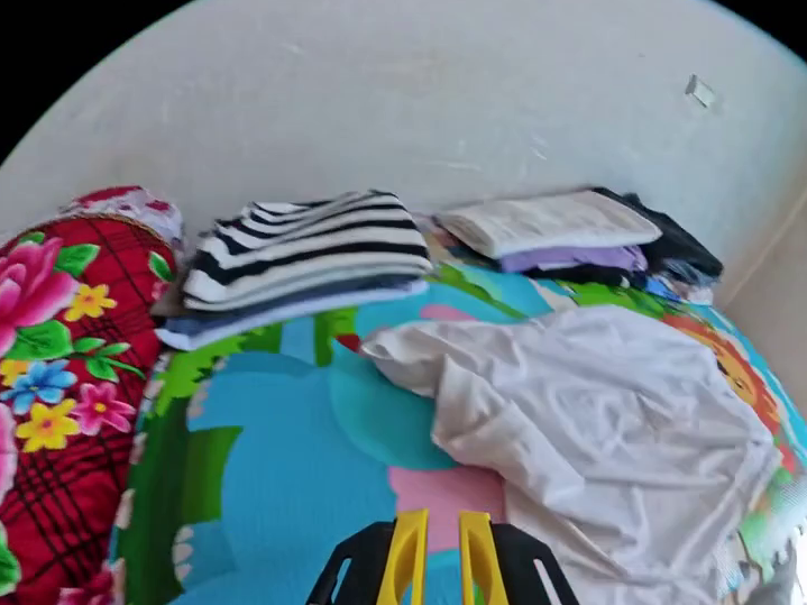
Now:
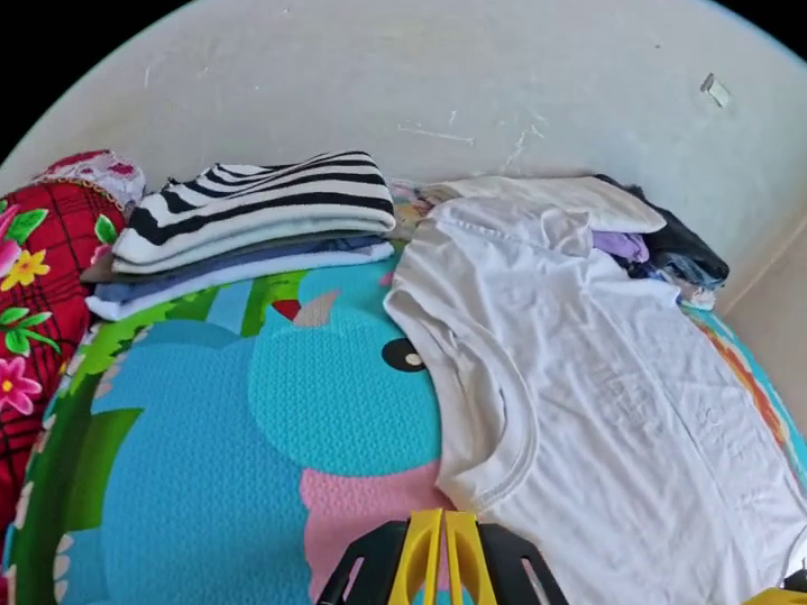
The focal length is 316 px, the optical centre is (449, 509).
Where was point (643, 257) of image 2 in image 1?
[642, 266]
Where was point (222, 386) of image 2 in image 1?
[312, 408]
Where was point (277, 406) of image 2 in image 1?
[362, 423]
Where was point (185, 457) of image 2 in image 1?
[293, 463]
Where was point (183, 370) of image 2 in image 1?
[272, 395]
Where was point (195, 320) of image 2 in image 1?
[269, 352]
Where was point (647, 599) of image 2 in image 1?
[649, 556]
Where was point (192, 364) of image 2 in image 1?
[279, 390]
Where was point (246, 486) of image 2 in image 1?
[348, 483]
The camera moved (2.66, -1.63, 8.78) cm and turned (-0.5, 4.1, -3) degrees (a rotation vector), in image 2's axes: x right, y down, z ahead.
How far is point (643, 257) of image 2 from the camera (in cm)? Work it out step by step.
Match in image 1: (642, 266)
Lens distortion: too large to triangulate
Depth ≈ 45.7 cm
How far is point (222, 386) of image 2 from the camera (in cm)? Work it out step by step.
Match in image 1: (312, 408)
Lens distortion: too large to triangulate
Depth ≈ 21.6 cm
